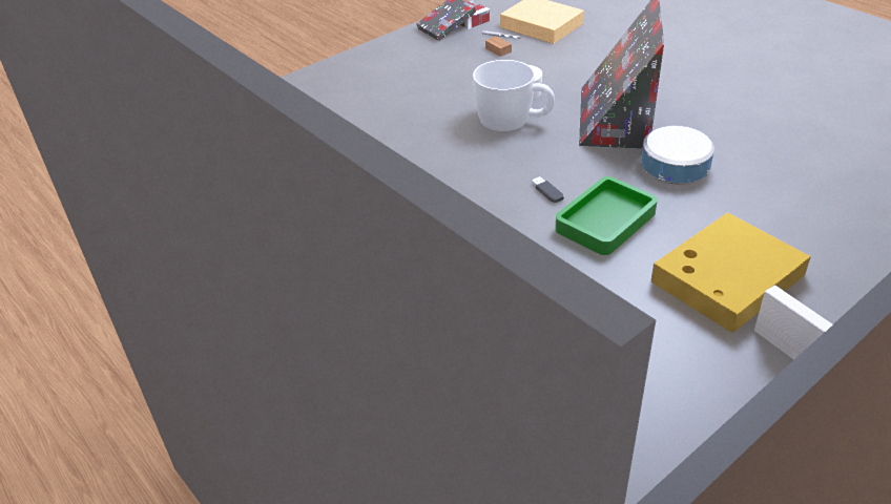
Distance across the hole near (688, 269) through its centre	1.3 cm
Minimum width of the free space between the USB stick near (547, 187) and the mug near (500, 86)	11.7 cm
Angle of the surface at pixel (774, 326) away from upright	0 deg
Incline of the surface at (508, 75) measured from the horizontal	87 deg
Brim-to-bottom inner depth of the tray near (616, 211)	1.4 cm
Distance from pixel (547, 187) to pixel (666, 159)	14.6 cm
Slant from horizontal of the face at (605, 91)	59 deg
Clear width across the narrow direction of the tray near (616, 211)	6.4 cm
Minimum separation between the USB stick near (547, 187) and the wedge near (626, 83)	9.5 cm
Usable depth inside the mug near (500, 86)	6.2 cm
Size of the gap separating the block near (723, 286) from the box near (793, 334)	1.2 cm
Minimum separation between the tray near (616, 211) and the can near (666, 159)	5.1 cm
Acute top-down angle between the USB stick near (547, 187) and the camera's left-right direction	60 deg
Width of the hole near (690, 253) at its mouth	1.4 cm
